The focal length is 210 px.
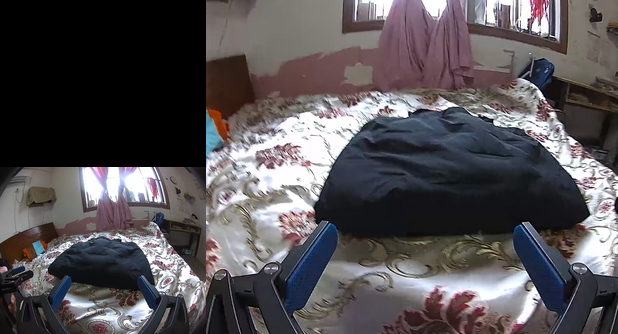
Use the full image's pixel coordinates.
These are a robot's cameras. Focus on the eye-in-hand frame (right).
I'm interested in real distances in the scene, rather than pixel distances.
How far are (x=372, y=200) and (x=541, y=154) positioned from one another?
15.72 inches

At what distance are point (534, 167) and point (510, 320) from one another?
27.8cm

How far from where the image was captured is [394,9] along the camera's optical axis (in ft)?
3.730

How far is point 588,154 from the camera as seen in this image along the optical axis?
2.149ft

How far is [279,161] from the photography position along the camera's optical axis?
49.2 cm

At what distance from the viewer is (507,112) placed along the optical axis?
1118mm

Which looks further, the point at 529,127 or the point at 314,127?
the point at 529,127

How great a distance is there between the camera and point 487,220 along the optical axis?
1.034 ft

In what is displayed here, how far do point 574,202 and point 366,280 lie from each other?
0.403m

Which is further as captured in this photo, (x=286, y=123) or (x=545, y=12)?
(x=545, y=12)

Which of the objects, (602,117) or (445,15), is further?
(602,117)

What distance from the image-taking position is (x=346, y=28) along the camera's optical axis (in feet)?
3.973

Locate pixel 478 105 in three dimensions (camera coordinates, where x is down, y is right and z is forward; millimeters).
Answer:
(-352, 378, 1135)

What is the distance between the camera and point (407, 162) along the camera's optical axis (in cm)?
34.6

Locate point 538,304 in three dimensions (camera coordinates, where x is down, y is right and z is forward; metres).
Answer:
(0.184, 0.163, 0.199)

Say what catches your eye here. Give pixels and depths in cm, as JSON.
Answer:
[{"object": "bed", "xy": [256, 197], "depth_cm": 37.7}, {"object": "floral bedspread", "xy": [435, 312], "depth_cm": 21.4}, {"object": "dark garment", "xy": [449, 171], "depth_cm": 32.3}]

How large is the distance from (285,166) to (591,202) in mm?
777

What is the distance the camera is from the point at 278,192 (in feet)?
1.340
